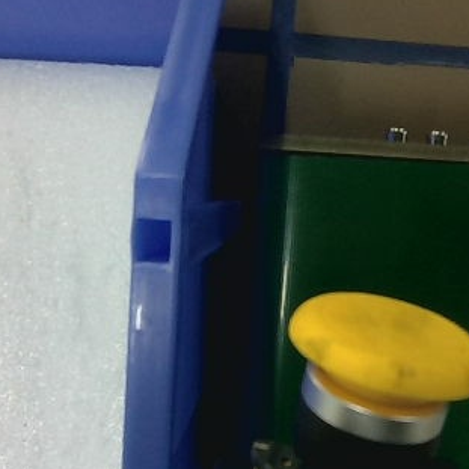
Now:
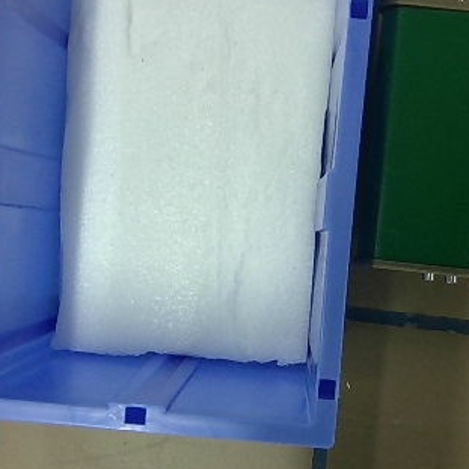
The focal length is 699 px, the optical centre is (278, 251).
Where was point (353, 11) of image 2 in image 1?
[142, 246]
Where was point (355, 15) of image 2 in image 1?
[144, 256]
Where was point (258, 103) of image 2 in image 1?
[81, 290]
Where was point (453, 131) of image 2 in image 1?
hidden
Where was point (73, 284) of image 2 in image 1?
out of view
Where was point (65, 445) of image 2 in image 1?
out of view
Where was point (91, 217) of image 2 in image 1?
out of view
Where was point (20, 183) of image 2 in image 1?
out of view
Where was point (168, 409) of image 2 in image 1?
out of view
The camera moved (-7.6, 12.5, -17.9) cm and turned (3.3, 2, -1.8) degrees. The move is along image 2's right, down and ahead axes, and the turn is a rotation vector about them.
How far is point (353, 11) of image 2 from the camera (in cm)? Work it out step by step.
Same point in image 1: (142, 246)
Lens distortion: small
With the camera's turn undone = (142, 246) rotated by (-3.3, -2, 1.8) degrees = (116, 282)
Parallax in y = 282 - 11 = 271 px
Pixels from centre = 282 - 251 = 31 px
Depth = (focal length * move down - pixels from centre * move ahead) / parallax = (699 * 12.5 - 31 * (-17.9)) / 271 = (8737.5 - (-554.9)) / 271 = 9292.4 / 271 = 34.3 cm
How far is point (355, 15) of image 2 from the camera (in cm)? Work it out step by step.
Same point in image 1: (144, 256)
Lens distortion: small
With the camera's turn undone = (144, 256) rotated by (-3.3, -2, 1.8) degrees = (118, 292)
Parallax in y = 292 - 15 = 277 px
Pixels from centre = 292 - 251 = 41 px
Depth = (focal length * move down - pixels from centre * move ahead) / parallax = (699 * 12.5 - 41 * (-17.9)) / 277 = (8737.5 - (-733.9)) / 277 = 9471.4 / 277 = 34.2 cm
